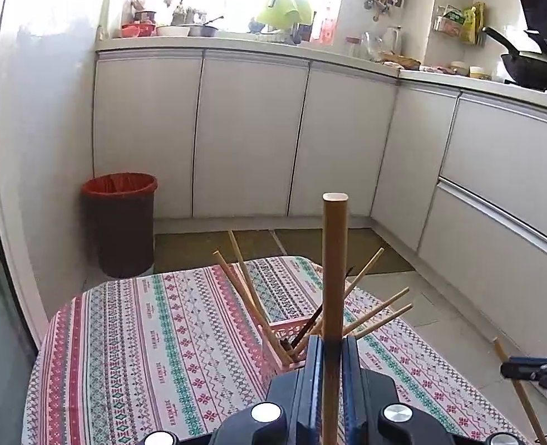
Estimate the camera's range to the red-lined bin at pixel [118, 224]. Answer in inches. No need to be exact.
40 inches
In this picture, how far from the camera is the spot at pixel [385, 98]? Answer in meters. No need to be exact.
1.34 meters
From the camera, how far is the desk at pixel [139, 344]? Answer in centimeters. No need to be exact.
48 centimeters
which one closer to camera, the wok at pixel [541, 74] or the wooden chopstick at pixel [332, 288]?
the wooden chopstick
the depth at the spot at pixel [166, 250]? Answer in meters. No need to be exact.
1.27 meters
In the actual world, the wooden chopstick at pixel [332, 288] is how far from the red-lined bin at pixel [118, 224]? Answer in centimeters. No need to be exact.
104 centimeters
